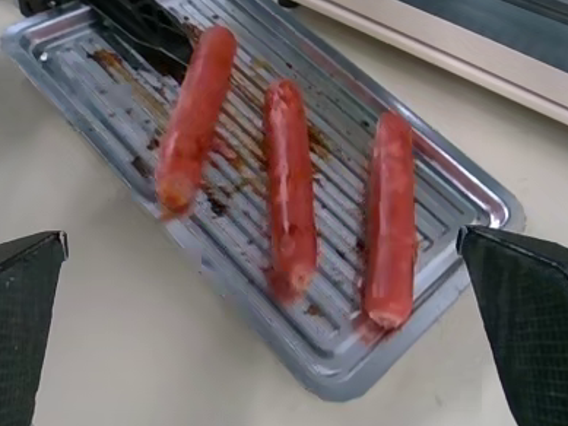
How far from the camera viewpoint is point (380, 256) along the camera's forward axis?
23.2 centimetres

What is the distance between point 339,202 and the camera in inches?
10.69

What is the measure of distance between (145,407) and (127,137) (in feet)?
0.39

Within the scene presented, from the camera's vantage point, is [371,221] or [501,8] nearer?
[371,221]

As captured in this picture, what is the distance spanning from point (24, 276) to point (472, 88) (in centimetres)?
35.6

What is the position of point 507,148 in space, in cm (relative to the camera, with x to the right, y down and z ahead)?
(12.9, -3.8, 34.1)

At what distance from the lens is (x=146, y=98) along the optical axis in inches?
10.82

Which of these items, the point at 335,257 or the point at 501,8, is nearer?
the point at 335,257

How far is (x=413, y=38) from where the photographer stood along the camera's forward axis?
14.65 inches

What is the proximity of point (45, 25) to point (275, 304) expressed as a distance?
0.18 meters

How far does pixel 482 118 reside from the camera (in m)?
0.36

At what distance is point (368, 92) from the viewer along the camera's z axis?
0.31m

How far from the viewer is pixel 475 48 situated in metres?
0.35

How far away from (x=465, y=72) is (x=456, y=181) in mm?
100

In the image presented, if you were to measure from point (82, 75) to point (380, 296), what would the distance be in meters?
0.18

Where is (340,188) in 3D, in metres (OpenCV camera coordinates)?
(0.027, -0.011, 0.276)

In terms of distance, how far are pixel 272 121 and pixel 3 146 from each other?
0.16m

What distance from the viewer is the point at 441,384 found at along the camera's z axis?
0.23m

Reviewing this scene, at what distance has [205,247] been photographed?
0.24 metres

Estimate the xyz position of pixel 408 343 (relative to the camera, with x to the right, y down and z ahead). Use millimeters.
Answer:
(48, 51, 230)
